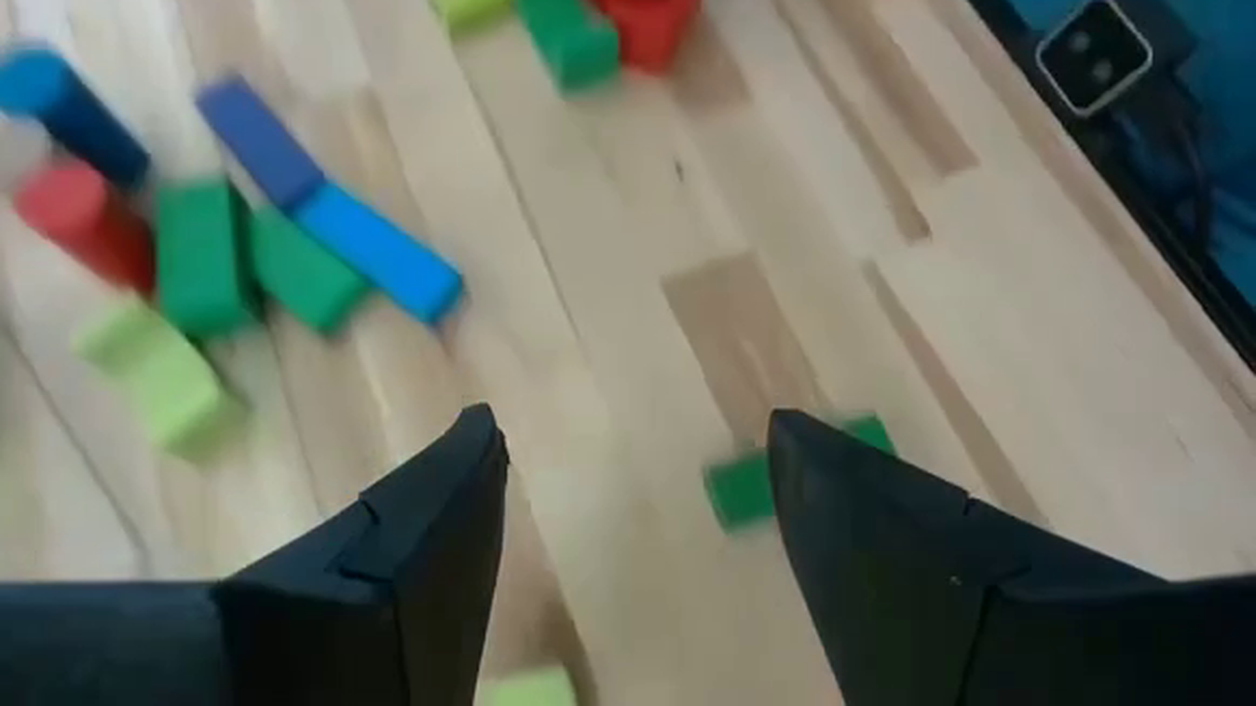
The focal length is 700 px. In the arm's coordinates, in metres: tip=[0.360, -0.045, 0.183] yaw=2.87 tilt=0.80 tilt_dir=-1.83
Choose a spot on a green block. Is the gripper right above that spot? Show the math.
Green block: pixel (309, 281)
Spot straight below the gripper: (608, 574)
Error right in the picture ≈ -0.122 m
Error up in the picture ≈ 0.110 m
Picture right, in the arm's axes = (cos(yaw), sin(yaw)) = (cos(2.87), sin(2.87)) = (-0.963, 0.268)
Picture up, in the arm's axes = (-sin(yaw), cos(yaw)) = (-0.268, -0.963)
Move = error right · picture right + error up · picture up = -0.122 · (-0.963, 0.268) + 0.110 · (-0.268, -0.963) = (0.088, -0.139) m
Goal = tip + move = (0.360, -0.045) + (0.088, -0.139) = (0.448, -0.184) m
Distance to move = √(0.088² + (-0.139)²) = 0.165 m
Lined up (within 0.02 m)? 0.165 ≥ 0.02, so no
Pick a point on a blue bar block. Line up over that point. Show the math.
Blue bar block: pixel (35, 87)
Spot straight below the gripper: (608, 574)
Error right in the picture ≈ -0.216 m
Error up in the picture ≈ 0.165 m
Picture right, in the arm's axes = (cos(yaw), sin(yaw)) = (cos(2.87), sin(2.87)) = (-0.963, 0.268)
Picture up, in the arm's axes = (-sin(yaw), cos(yaw)) = (-0.268, -0.963)
Move = error right · picture right + error up · picture up = -0.216 · (-0.963, 0.268) + 0.165 · (-0.268, -0.963) = (0.164, -0.217) m
Goal = tip + move = (0.360, -0.045) + (0.164, -0.217) = (0.524, -0.262) m
Distance to move = √(0.164² + (-0.217)²) = 0.272 m
Lined up before moving (within 0.02 m)? 0.272 ≥ 0.02, so no
